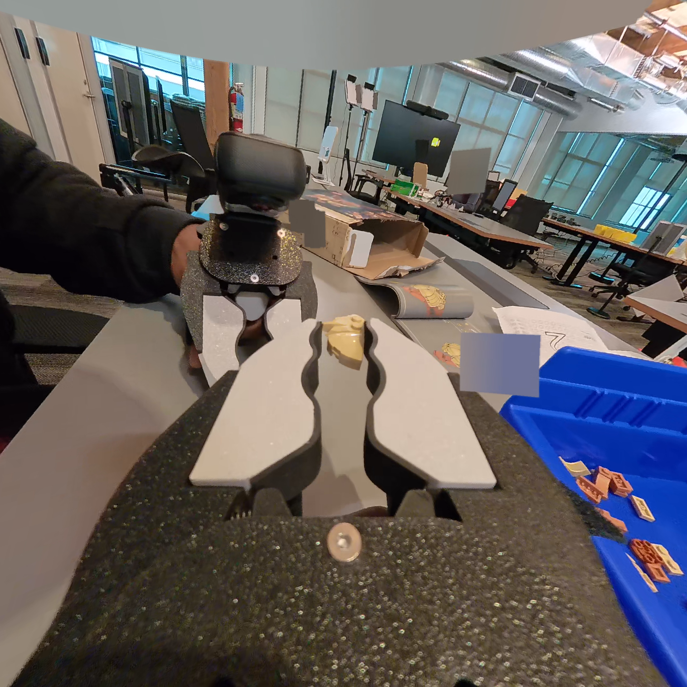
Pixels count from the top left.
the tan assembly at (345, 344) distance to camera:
12.4 cm
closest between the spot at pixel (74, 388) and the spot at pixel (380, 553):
The spot at pixel (380, 553)
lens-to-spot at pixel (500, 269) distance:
74.8 cm
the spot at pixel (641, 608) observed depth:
11.6 cm
